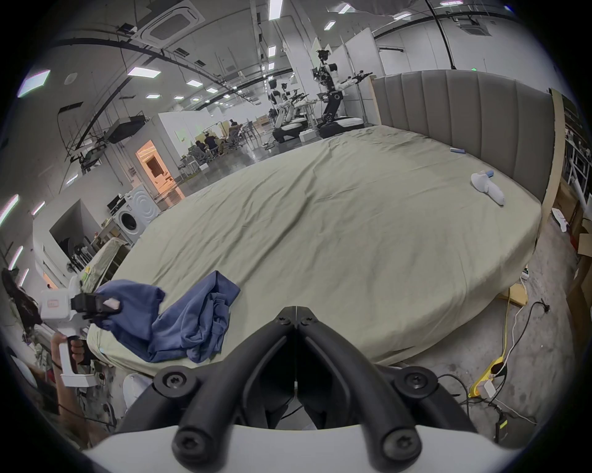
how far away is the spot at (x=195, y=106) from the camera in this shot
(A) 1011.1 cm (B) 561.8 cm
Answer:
(B) 561.8 cm
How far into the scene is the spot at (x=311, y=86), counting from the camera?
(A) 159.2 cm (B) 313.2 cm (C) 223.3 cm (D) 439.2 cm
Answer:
(D) 439.2 cm
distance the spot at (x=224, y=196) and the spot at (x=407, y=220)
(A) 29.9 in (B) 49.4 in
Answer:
(A) 29.9 in
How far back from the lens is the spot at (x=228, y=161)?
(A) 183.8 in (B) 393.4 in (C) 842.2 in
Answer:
(A) 183.8 in
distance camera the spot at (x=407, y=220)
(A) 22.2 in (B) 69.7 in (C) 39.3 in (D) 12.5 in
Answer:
(D) 12.5 in
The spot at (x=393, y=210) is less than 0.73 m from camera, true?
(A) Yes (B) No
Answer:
(A) Yes
